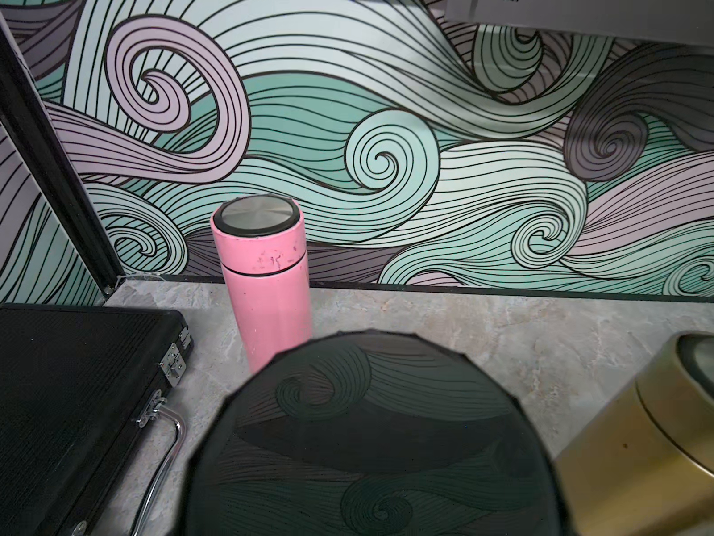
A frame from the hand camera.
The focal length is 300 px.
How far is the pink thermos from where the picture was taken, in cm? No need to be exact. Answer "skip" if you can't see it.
22 centimetres
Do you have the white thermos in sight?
No
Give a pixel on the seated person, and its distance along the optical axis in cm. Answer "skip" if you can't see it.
skip
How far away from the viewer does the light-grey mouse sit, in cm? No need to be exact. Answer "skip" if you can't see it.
skip
